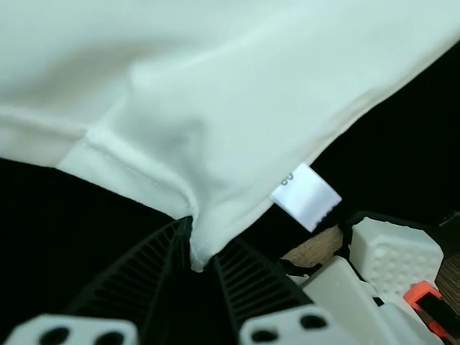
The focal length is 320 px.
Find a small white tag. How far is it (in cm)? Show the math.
Position in the image: (310, 197)
Edges: (289, 214), (322, 179)
Size in pixels = sqrt((322 - 289)^2 + (214 - 179)^2) = 48 px
True size ≈ 2.3 cm
Distance from the camera = focal length * true size / size in pixels = 320 * 2.3 / 48 = 15.3 cm
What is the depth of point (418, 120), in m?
0.15
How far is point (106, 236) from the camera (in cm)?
15.6
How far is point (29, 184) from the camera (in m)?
0.14
